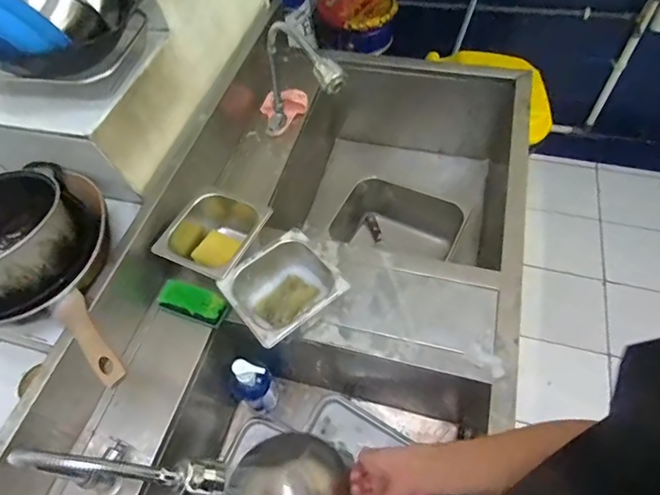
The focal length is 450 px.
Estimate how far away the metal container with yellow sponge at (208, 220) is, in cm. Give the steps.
Edges: (151, 250), (271, 209)
Actual size ≈ 24.9 cm
Size in pixels = √((271 - 151)² + (250 - 209)²) = 127 px
Depth = focal length · actual size / size in pixels = 450 · 24.9 / 127 = 88.2 cm
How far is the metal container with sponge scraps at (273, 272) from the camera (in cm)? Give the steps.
Edges: (251, 332), (336, 267)
Actual size ≈ 19.0 cm
Size in pixels = √((336 - 251)² + (332 - 267)²) = 107 px
Depth = focal length · actual size / size in pixels = 450 · 19.0 / 107 = 79.9 cm
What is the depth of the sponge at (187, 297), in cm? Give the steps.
Edges: (160, 289), (223, 310)
Actual size ≈ 12.3 cm
Size in pixels = √((223 - 160)² + (310 - 289)²) = 66 px
Depth = focal length · actual size / size in pixels = 450 · 12.3 / 66 = 83.9 cm
